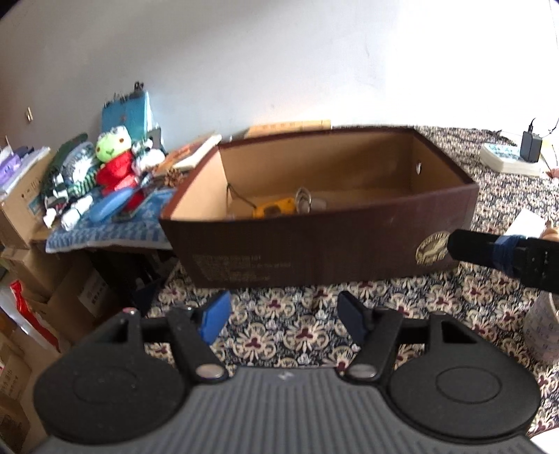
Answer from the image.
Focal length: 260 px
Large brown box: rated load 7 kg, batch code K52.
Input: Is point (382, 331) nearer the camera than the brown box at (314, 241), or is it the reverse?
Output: point (382, 331)
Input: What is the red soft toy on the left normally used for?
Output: Playing or cuddling
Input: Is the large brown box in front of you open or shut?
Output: Open
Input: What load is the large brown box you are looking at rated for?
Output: The large brown box is rated for a load of 7 kg.
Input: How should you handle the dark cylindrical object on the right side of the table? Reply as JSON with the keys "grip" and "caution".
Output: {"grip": "close gently around its curved side", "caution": "keep it steady so it does not roll away"}
